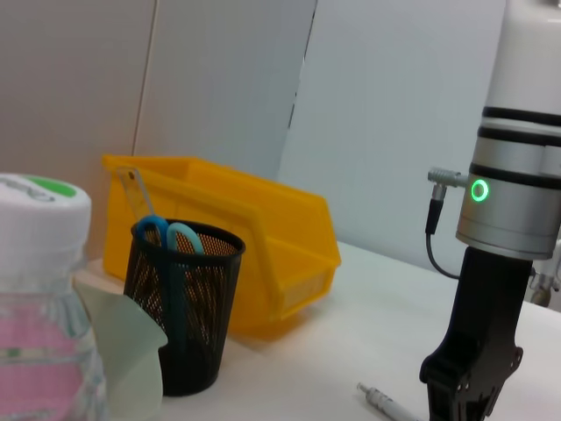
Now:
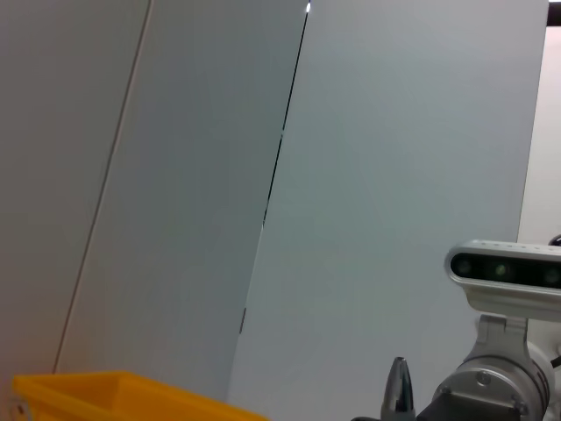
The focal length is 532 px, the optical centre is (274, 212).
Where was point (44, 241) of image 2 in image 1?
[113, 29]
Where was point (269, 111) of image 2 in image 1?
out of view
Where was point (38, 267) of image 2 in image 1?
[110, 56]
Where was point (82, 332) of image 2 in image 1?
[153, 120]
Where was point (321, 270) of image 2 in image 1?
[371, 66]
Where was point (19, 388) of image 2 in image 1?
[109, 164]
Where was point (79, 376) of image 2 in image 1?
[156, 158]
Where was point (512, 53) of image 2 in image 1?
out of view
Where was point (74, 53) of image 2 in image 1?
out of view
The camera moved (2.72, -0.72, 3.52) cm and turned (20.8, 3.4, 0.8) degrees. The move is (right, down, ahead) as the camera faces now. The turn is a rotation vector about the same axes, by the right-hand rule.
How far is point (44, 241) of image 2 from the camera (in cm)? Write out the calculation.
In image 1: (113, 29)
Lens distortion: small
With the camera's turn undone = (113, 29) rotated by (-20.8, -3.4, -0.8) degrees = (86, 230)
Parallax in x = 86 − 44 = 42 px
Pixels from centre = 86 − 274 = -188 px
Depth = (focal length × move right − pixels from centre × move ahead) ÷ parallax = (532 × 2.72 − (-188) × 3.52) ÷ 42 = (1447.04 − (-661.76)) ÷ 42 = 2108.8 ÷ 42 = 50.2 cm
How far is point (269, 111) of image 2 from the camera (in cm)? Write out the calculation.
In image 1: out of view, so can't triangulate
Depth ≈ 89.8 cm
